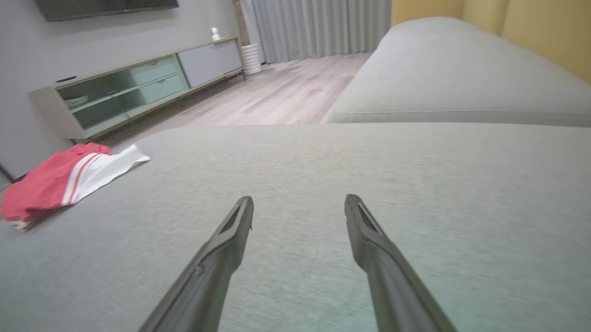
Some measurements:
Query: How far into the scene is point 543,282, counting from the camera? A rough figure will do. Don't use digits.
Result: Twelve centimetres
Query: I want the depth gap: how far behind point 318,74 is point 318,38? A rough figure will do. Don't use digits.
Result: Eighty-one centimetres
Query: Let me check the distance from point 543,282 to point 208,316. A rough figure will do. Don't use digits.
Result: Eighteen centimetres
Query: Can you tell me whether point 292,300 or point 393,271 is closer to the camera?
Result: Point 393,271
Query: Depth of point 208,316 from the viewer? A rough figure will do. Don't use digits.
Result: Six centimetres
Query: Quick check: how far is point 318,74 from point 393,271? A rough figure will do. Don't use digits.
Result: Two hundred seventy-four centimetres
